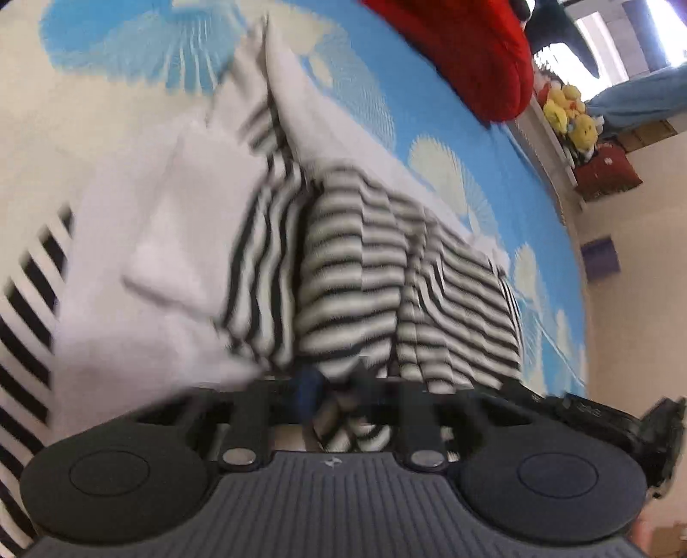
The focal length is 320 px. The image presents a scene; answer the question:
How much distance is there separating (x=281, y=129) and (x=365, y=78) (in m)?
0.194

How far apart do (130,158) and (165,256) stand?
6.2 cm

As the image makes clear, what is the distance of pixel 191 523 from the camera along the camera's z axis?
1.52 inches

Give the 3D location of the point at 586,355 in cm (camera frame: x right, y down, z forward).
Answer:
(84.8, 23.4, 82.9)

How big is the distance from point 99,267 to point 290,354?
10.3 centimetres

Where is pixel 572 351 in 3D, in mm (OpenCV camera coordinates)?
(608, 168, 654)

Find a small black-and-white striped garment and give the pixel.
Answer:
(356,274)

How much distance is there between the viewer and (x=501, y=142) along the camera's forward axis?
25.94 inches

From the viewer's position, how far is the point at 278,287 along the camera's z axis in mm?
163

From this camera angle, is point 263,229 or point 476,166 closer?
point 263,229

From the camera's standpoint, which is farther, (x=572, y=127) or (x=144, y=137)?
(x=572, y=127)

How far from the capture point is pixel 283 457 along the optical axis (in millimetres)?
60

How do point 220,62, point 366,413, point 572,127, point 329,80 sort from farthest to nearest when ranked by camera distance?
point 572,127 > point 329,80 > point 220,62 > point 366,413

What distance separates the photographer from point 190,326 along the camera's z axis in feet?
0.448

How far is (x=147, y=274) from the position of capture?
12.7cm

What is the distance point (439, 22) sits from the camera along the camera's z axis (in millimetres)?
449

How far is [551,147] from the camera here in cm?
106.5

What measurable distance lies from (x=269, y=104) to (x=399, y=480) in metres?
0.213
